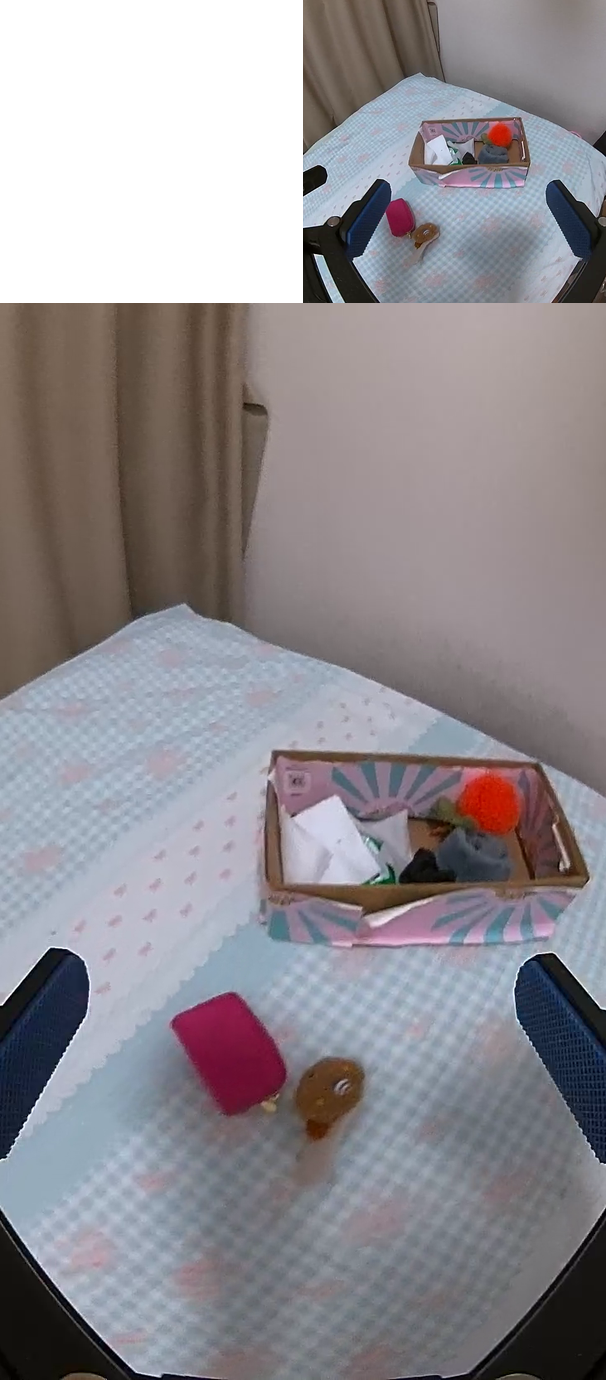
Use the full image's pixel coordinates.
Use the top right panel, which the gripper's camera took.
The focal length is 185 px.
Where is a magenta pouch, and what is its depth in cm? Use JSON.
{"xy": [399, 217], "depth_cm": 43.2}
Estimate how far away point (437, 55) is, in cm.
106.9
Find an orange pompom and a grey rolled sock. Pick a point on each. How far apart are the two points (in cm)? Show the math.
Orange pompom: pixel (499, 135), depth ~ 52.7 cm
Grey rolled sock: pixel (493, 154), depth ~ 49.8 cm
Gap across the image ~ 5.6 cm
Depth gap = 52.7 - 49.8 = 2.9 cm
Straight-line distance = sqrt(gap across the image**2 + depth gap**2) = sqrt(5.6**2 + 2.9**2) = 6.3 cm
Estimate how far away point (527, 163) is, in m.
0.43
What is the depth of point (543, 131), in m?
0.62
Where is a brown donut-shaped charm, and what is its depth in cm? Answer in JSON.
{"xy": [425, 234], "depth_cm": 39.2}
